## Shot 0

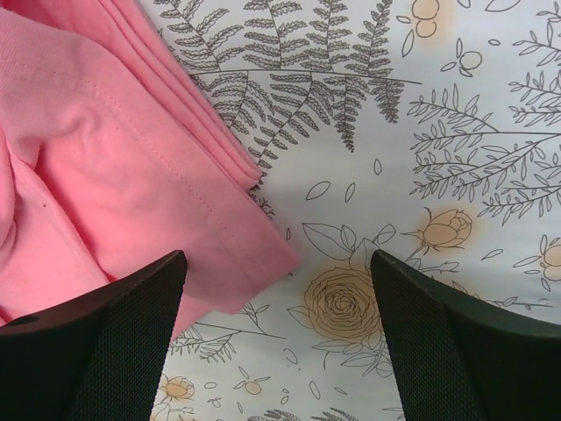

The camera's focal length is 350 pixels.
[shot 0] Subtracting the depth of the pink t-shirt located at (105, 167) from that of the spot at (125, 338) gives -60 millimetres.
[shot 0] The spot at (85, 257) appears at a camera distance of 164 millimetres.
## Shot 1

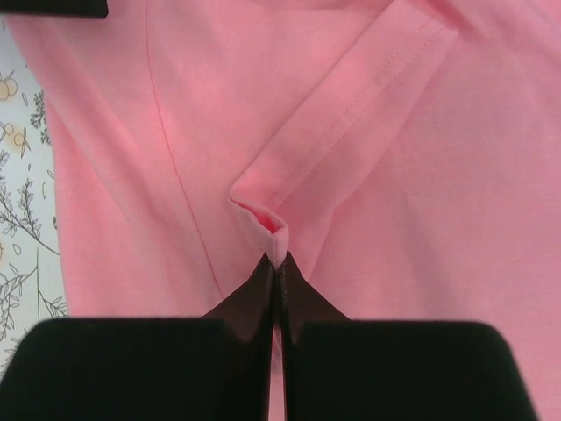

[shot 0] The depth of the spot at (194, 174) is 145 millimetres.
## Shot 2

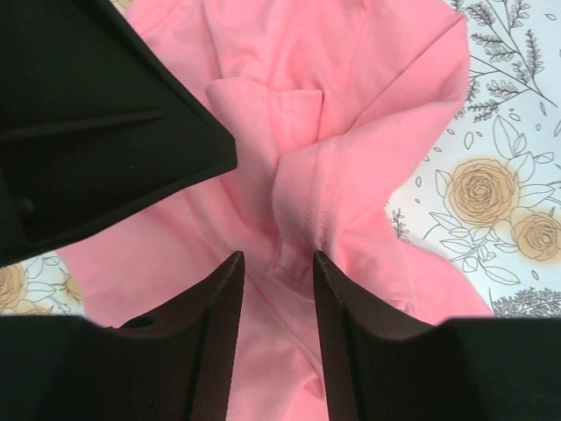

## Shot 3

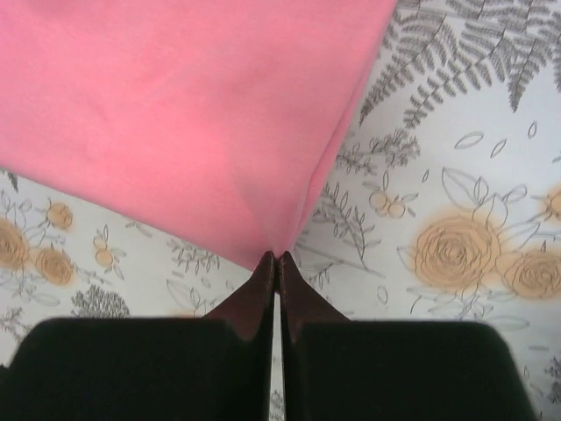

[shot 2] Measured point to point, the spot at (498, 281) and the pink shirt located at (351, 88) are 140 millimetres apart.
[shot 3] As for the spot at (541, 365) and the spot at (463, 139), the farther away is the spot at (541, 365).
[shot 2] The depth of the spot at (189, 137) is 109 millimetres.
